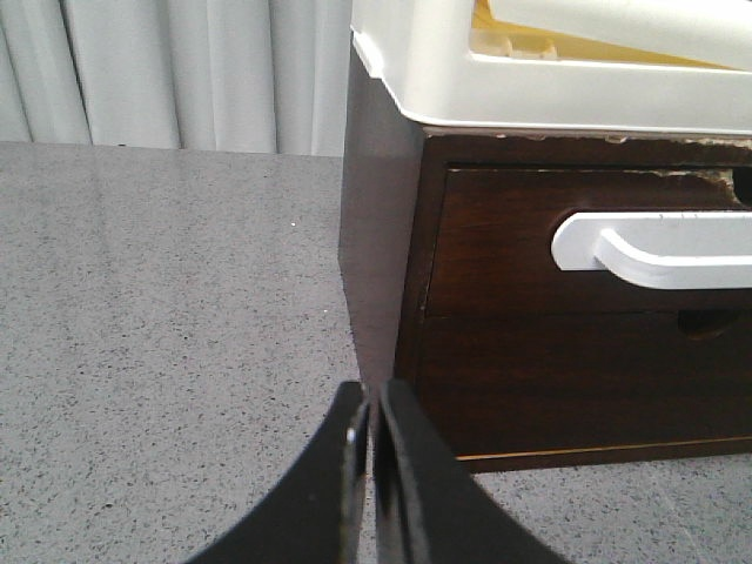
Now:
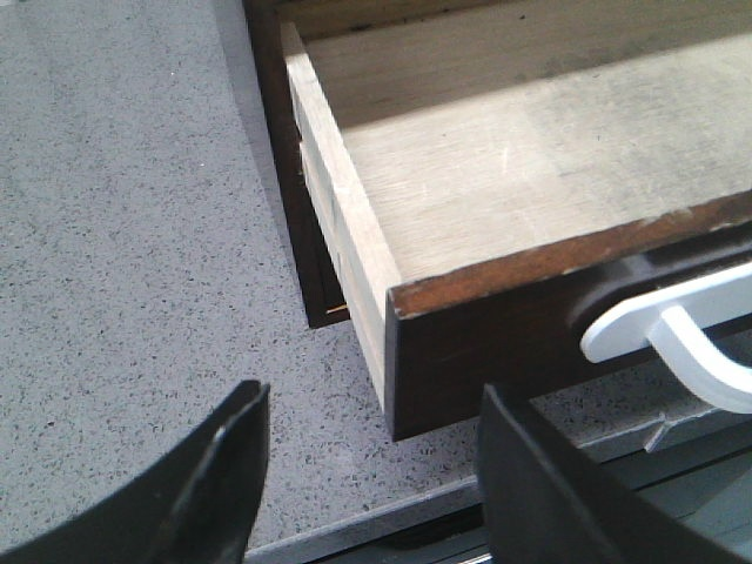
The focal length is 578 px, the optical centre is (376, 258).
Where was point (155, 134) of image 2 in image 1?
[267, 268]
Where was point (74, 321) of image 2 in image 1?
[156, 412]
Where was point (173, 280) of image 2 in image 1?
[256, 395]
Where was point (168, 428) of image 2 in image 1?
hidden
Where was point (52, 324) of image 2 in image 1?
[135, 411]
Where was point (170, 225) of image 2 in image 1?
[264, 345]
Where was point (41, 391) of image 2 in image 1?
[108, 471]
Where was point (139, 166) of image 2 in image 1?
[247, 290]
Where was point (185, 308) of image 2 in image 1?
[261, 424]
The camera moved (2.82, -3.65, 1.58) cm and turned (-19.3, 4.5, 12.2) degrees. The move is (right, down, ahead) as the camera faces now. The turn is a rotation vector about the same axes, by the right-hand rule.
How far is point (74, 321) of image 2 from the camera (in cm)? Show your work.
Match in image 1: (156, 412)
Lens distortion: small
Corrected for the turn = (156, 412) rotated by (19.3, -4.5, -12.2) degrees = (131, 264)
Disparity in x = 131 - 74 = 57 px
Pixels from centre = 131 - 376 = -245 px
Depth = (focal length · move right - pixels from centre · move ahead) / disparity = (578 · 2.82 - (-245) · 1.58) / 57 = (1629.96 - (-387.1)) / 57 = 2017.06 / 57 = 35.4 cm
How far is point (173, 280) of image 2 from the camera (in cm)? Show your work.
Match in image 1: (256, 395)
Lens distortion: small
Corrected for the turn = (256, 395) rotated by (19.3, -4.5, -12.2) degrees = (223, 226)
Disparity in y = 226 - 280 = -54 px
Pixels from centre = 226 - 258 = -32 px
Depth = (focal length · move down - pixels from centre · move ahead) / disparity = (578 · (-3.65) - (-32) · 1.58) / (-54) = (-2109.7 - (-50.56)) / (-54) = -2059.14 / (-54) = 38.1 cm
